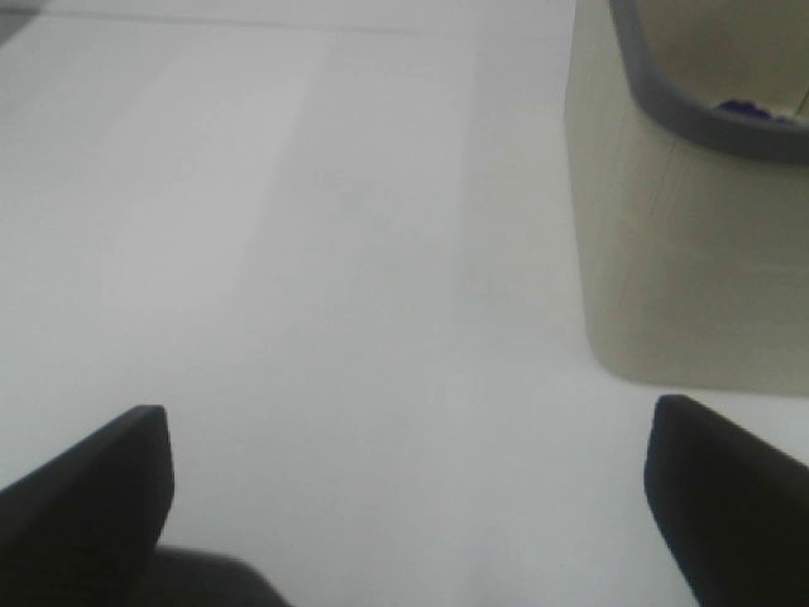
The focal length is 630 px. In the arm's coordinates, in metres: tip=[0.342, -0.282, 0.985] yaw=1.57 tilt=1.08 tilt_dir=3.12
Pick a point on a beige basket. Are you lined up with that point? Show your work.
Beige basket: at (689, 215)
Spot straight below the gripper: below the image
Error right in the image ≈ 0.128 m
Error up in the image ≈ 0.144 m
Image right, in the arm's axes = (cos(yaw), sin(yaw)) = (cos(1.57), sin(1.57)) = (0.001, 1.000)
Image up, in the arm's axes = (-sin(yaw), cos(yaw)) = (-1.000, 0.001)
Move = error right × image right + error up × image up = 0.128 × (0.001, 1.000) + 0.144 × (-1.000, 0.001) = (-0.144, 0.128) m
New position = tip + move = (0.342, -0.282) + (-0.144, 0.128) = (0.198, -0.154) m
Distance to move = √((-0.144)² + 0.128²) = 0.193 m
Lined up (within 0.02 m)? 0.193 ≥ 0.02, so no
